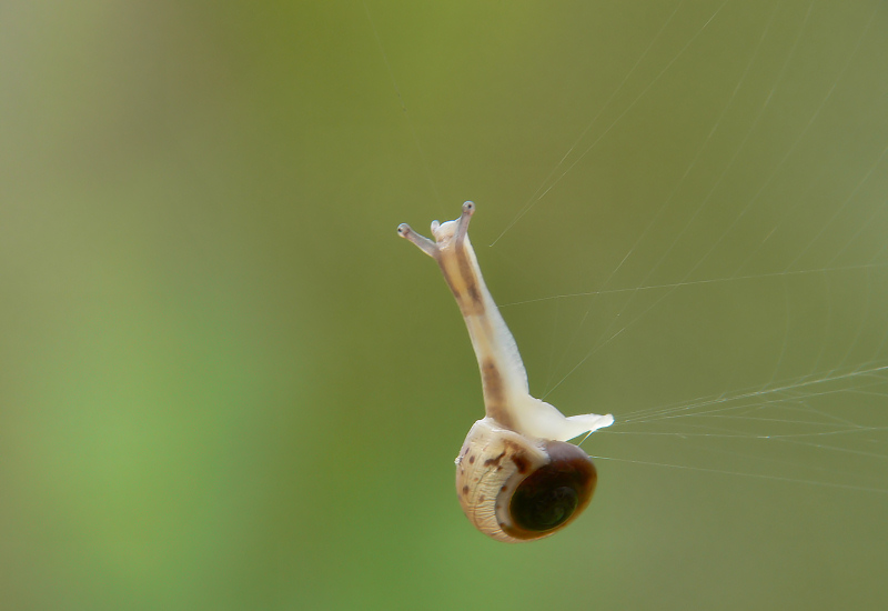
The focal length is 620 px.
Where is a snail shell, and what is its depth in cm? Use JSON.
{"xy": [521, 482], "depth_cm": 2.4}
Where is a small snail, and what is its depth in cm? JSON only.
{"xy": [514, 421], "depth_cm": 2.7}
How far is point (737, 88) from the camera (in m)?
0.04
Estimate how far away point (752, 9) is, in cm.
3.6
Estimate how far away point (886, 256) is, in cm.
3.8
